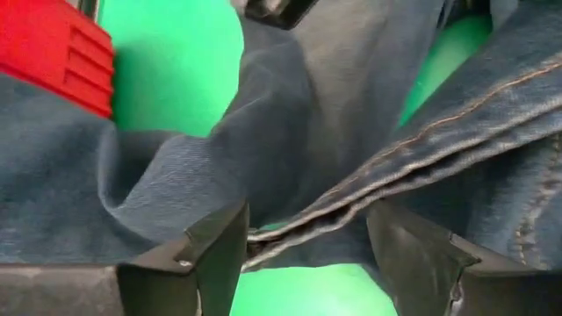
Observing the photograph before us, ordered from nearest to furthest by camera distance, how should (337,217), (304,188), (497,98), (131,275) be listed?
(131,275) < (497,98) < (337,217) < (304,188)

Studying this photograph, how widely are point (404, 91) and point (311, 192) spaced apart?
105 millimetres

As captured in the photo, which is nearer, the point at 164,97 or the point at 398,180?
the point at 398,180

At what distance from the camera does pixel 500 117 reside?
91 millimetres

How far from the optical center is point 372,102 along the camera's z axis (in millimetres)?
229

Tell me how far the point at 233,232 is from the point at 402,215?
0.051 meters

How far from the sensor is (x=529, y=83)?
0.288 ft

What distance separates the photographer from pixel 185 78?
14.18 inches

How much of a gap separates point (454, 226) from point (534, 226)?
0.037 meters

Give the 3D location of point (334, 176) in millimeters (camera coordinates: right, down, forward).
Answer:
(40, 13, 226)

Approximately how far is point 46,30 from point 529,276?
0.434 m

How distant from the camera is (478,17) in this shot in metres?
0.224

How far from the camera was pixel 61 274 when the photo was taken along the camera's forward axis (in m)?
0.036

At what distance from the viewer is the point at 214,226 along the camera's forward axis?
0.077 metres

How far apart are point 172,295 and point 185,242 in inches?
0.96

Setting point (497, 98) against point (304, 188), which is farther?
point (304, 188)

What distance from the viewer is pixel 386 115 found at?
0.220 metres

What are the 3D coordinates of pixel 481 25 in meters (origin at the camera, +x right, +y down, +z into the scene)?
(0.156, -0.107, 0.221)

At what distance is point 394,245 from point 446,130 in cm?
4.5

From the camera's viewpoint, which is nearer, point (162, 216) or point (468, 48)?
point (162, 216)

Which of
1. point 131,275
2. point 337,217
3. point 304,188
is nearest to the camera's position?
point 131,275

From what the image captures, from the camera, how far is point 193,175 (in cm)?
15.9

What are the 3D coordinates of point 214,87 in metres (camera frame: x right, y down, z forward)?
(-0.081, -0.087, 0.334)
